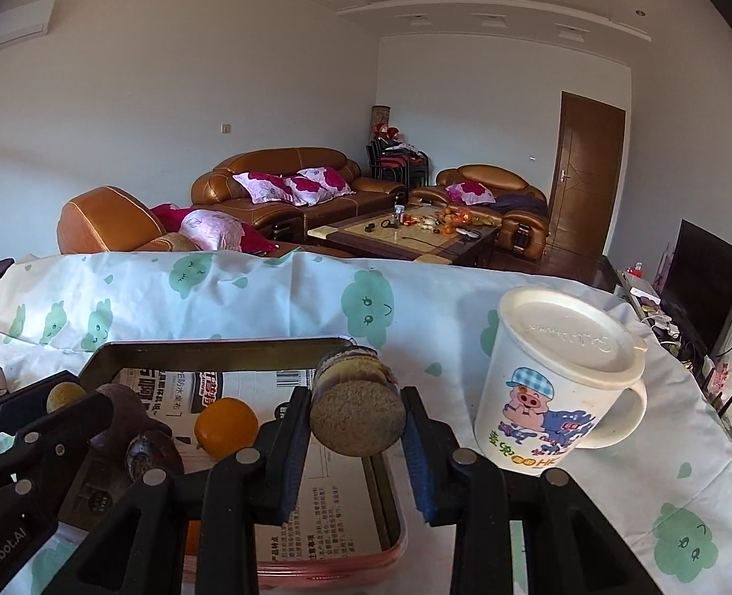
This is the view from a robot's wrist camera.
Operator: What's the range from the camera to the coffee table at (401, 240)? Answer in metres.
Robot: Roughly 1.596 metres from the viewpoint.
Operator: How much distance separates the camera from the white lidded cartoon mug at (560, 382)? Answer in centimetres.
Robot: 12.4 centimetres.
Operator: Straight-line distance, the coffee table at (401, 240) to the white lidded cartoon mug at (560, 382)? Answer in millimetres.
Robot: 1511 millimetres or so.
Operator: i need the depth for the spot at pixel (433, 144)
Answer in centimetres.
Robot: Roughly 391.3 centimetres.
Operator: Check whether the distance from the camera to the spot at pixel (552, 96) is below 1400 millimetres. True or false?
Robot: false
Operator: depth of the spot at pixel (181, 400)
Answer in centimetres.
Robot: Roughly 19.5 centimetres from the viewpoint.
